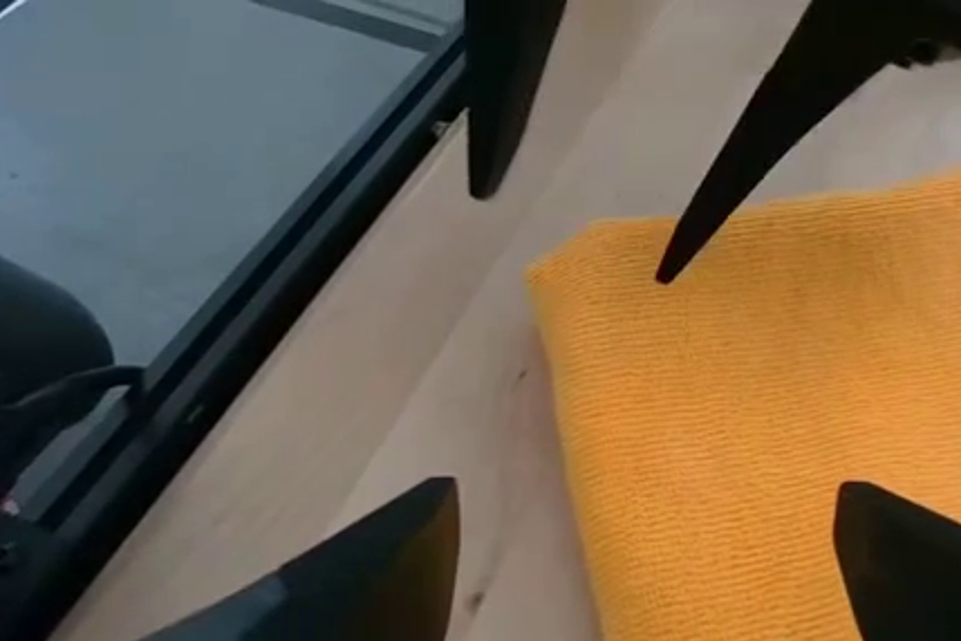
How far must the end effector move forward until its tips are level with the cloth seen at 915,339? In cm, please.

Approx. 11.8cm

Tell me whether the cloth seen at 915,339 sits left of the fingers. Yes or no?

No

